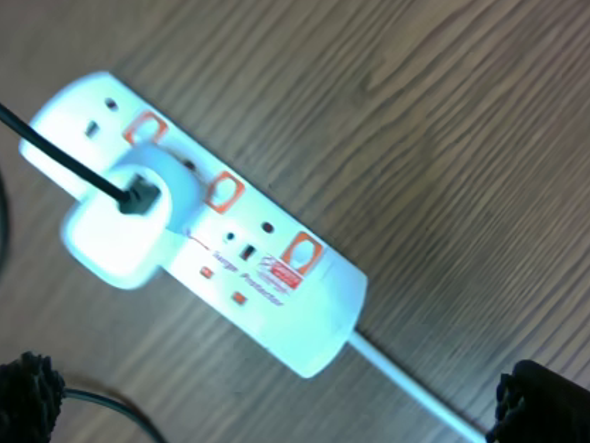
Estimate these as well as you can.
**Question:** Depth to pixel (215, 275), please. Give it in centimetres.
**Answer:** approx. 25 centimetres

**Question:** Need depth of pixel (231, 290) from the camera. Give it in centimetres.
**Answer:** approx. 25 centimetres

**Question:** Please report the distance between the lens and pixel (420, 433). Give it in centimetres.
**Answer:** approx. 27 centimetres

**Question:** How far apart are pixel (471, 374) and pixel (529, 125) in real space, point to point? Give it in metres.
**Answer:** approx. 0.15 metres

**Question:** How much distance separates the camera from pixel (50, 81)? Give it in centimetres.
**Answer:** approx. 27 centimetres

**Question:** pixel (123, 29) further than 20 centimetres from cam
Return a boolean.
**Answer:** true

